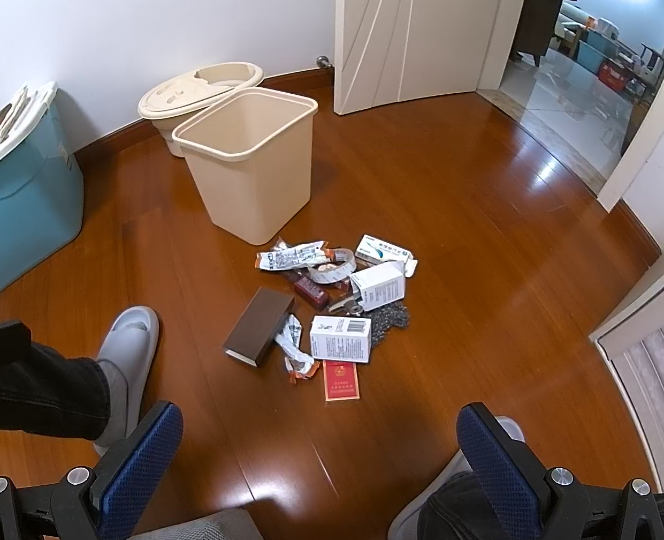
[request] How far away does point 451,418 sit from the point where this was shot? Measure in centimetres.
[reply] 50.7 centimetres
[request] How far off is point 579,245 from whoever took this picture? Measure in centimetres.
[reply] 77.9 centimetres
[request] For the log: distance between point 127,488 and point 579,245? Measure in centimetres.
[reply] 107.5 centimetres
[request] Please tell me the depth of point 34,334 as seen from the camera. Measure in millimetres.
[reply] 554 millimetres
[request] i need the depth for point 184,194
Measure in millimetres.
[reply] 809 millimetres
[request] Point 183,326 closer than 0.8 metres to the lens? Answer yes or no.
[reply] Yes
